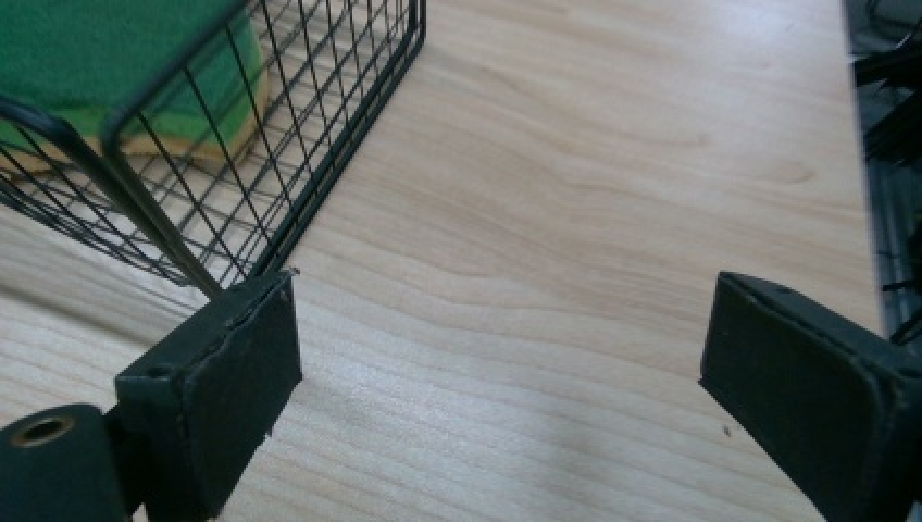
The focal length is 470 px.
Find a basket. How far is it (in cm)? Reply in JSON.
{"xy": [264, 185], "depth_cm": 16.4}
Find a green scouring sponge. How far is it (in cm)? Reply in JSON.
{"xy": [85, 48], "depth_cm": 15.1}
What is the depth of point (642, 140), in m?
0.189
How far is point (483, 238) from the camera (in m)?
0.161
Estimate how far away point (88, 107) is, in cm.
14.3
